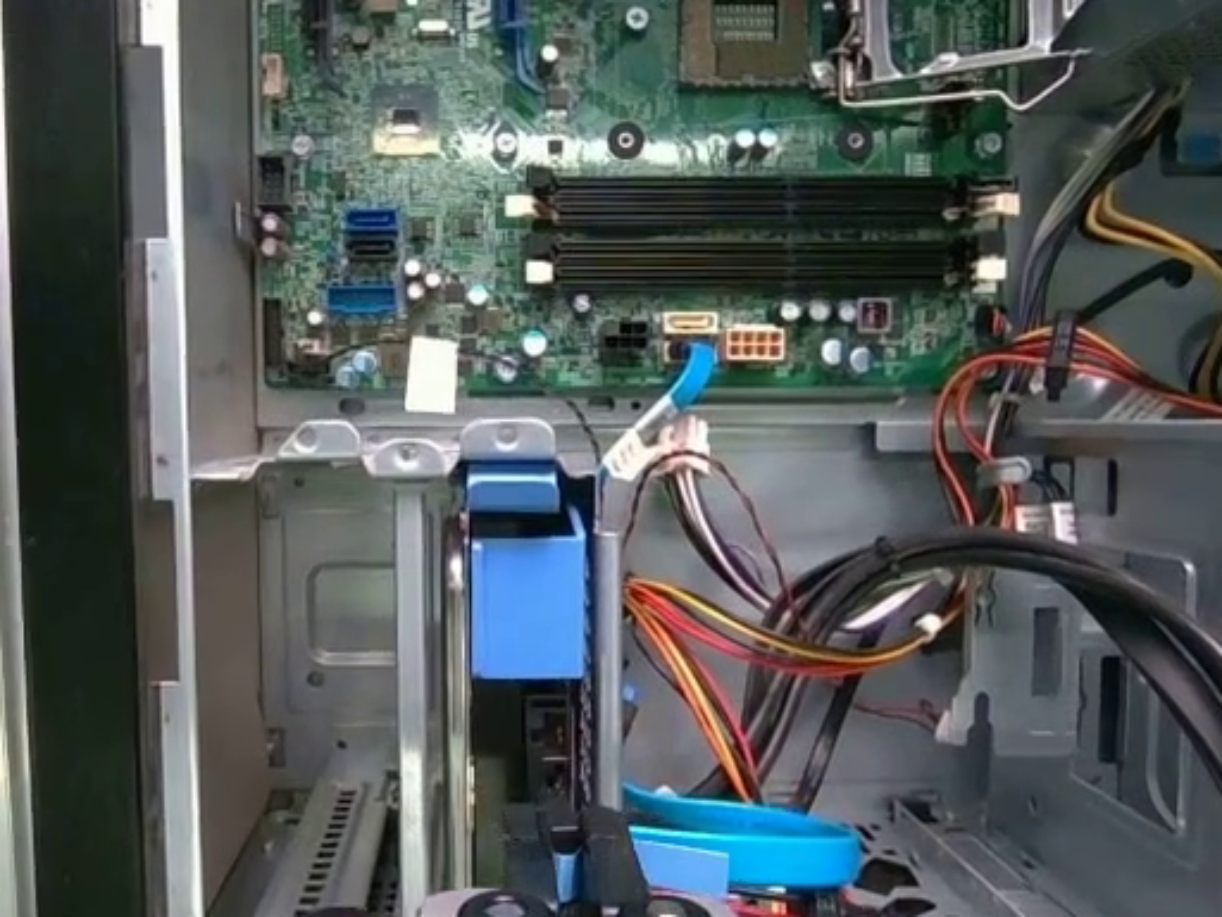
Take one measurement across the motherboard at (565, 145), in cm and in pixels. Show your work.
True size: about 24.5 cm
Opposite edges: (258, 145), (1006, 145)
Apparent size = 1006 - 258 = 748 px
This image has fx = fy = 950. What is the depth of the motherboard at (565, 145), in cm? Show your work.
Distance from the camera = focal length * true size / apparent size = 950 * 24.5 / 748 = 31.1 cm
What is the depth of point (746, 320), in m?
0.308
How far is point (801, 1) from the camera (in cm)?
30.2
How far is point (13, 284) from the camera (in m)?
0.154
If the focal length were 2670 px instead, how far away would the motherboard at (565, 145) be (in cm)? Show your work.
Distance from the camera = focal length * true size / apparent size = 2670 * 24.5 / 748 = 87.5 cm
